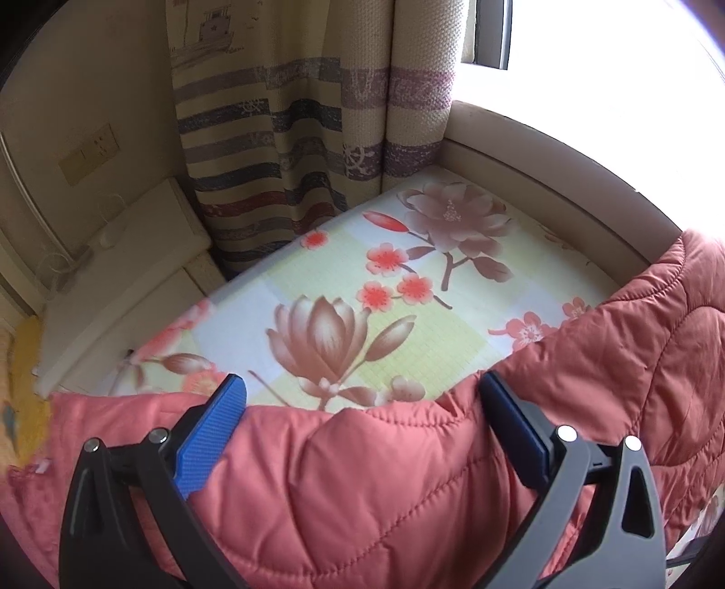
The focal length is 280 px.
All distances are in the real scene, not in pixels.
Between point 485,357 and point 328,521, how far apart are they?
9.9 cm

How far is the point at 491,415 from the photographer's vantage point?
0.301 ft

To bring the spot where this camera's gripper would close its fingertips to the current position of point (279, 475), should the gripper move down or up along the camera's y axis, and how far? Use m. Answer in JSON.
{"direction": "down", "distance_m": 0.029}

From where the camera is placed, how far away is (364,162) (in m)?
0.20

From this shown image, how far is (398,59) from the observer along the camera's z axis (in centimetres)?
13.5

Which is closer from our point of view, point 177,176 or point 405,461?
point 405,461

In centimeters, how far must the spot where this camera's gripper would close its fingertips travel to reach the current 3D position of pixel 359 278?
5.1

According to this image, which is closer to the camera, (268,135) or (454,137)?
(454,137)

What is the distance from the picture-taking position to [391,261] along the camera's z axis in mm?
160

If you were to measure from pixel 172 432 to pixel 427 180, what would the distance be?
224mm

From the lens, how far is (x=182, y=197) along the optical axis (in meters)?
0.51

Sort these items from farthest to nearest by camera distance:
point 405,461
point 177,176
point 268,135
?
1. point 177,176
2. point 268,135
3. point 405,461

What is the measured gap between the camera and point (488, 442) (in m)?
0.09

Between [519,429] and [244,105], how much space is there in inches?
20.11

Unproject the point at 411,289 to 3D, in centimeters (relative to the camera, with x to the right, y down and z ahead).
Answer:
(2.7, -0.5, 14.8)

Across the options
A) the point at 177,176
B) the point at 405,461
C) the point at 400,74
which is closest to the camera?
the point at 405,461

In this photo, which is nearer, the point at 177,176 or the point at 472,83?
the point at 472,83

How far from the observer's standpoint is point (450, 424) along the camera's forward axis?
9.2cm

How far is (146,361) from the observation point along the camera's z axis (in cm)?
12.7

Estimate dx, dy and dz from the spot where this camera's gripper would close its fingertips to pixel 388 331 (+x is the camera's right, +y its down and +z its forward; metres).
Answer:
(0.013, -0.019, 0.004)

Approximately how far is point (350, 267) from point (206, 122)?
1.405ft

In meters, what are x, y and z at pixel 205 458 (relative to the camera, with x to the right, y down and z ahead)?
(-0.052, 0.053, 0.071)

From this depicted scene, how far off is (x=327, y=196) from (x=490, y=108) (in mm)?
298

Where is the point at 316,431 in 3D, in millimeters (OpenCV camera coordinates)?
(-16, 48, 93)

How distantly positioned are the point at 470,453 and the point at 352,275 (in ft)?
0.35

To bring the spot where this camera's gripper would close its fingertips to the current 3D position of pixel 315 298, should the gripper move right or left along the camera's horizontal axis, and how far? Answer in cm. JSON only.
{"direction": "left", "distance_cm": 2.4}

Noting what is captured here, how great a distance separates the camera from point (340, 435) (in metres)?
0.09
